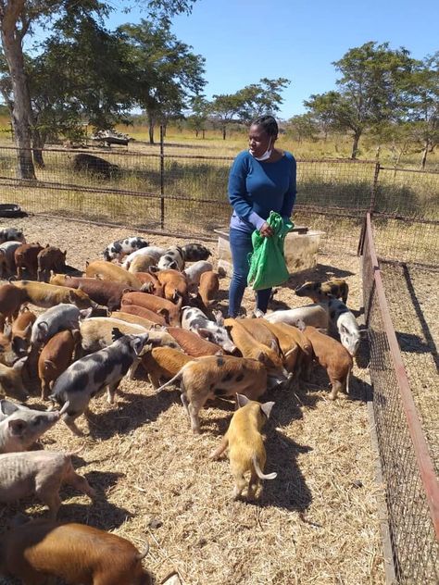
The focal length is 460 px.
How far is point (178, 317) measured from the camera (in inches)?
198

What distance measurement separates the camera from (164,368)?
13.0 ft

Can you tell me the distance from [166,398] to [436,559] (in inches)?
89.2

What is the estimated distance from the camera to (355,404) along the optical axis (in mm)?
4055

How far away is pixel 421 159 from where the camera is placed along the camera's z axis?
72.9 ft

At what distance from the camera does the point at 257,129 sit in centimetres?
396

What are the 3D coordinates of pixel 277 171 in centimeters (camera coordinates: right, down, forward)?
(53, -110, 421)

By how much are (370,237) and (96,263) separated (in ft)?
11.8

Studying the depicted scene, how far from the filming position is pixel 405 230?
33.0 ft

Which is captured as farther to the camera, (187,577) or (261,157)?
(261,157)

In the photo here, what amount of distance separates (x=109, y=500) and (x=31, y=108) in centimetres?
1585

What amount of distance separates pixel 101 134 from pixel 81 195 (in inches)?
258

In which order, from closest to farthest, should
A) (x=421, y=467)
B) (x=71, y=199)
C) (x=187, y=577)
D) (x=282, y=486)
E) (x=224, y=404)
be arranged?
(x=421, y=467), (x=187, y=577), (x=282, y=486), (x=224, y=404), (x=71, y=199)

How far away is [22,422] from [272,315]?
296cm

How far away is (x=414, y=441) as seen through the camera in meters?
2.17

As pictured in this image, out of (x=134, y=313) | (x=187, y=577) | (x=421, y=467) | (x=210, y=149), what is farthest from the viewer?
(x=210, y=149)

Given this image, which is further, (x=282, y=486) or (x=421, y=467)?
(x=282, y=486)

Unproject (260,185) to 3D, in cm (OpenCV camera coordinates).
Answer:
(37, -97, 421)

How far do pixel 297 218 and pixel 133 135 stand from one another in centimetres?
4356

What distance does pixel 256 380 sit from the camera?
12.4 ft

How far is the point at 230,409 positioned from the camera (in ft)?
12.9

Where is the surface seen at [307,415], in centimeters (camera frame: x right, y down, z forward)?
(73, 102, 386)

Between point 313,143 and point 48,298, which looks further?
point 313,143
